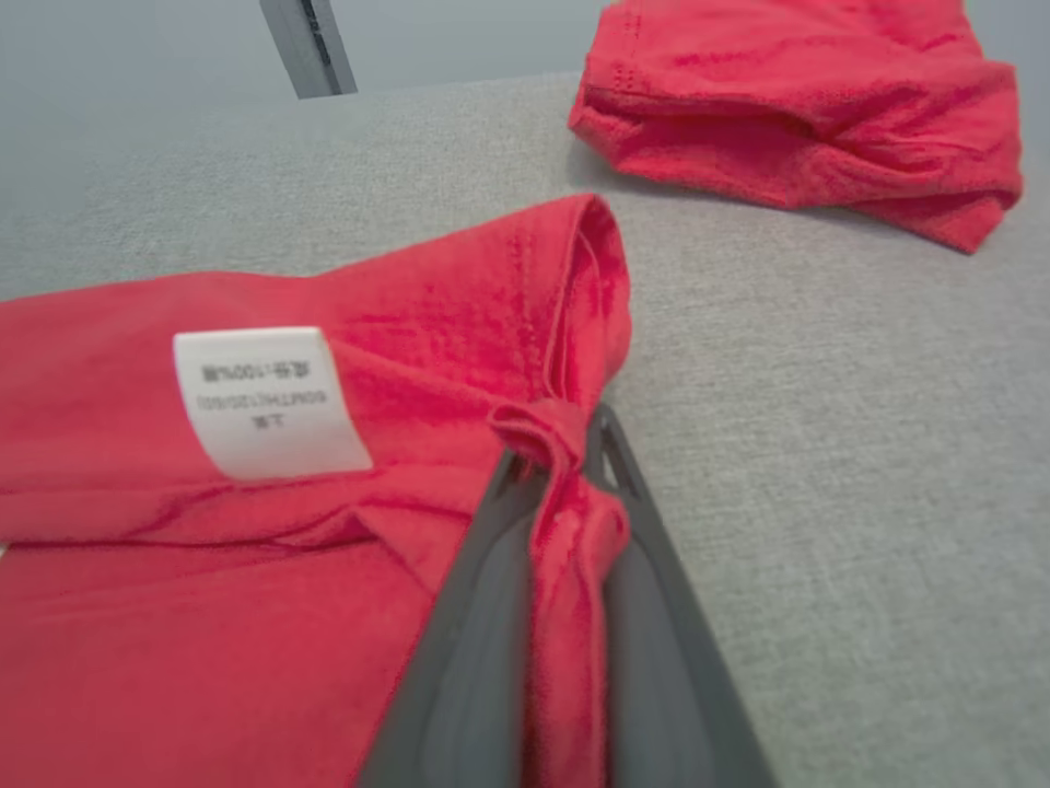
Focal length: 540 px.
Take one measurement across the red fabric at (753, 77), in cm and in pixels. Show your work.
Physical size ≈ 15.9 cm
Edges: (595, 41), (1018, 138)
Size in the image = √((1018 - 595)² + (138 - 41)²) = 434 px
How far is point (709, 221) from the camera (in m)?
0.197
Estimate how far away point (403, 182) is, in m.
0.221
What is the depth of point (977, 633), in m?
0.111
